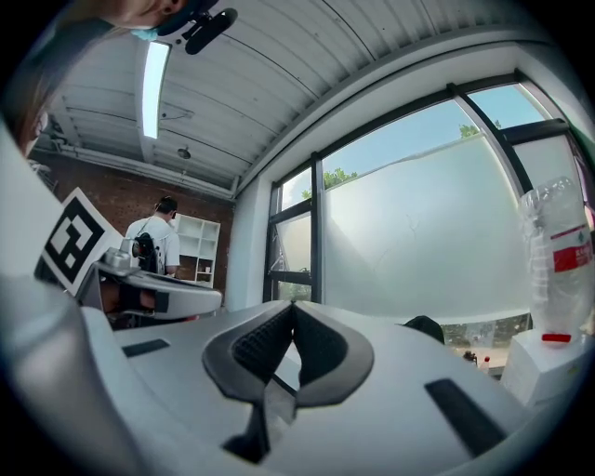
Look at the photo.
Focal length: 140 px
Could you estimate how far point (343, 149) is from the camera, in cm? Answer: Somewhere near 140.3 centimeters.
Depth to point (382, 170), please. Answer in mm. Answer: It's 1035 millimeters away.
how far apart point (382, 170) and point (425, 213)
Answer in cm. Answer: Straight line: 50.9 centimeters.
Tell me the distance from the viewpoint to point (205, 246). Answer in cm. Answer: Roughly 215.3 centimeters.
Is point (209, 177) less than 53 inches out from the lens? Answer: No.
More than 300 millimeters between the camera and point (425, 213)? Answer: Yes.
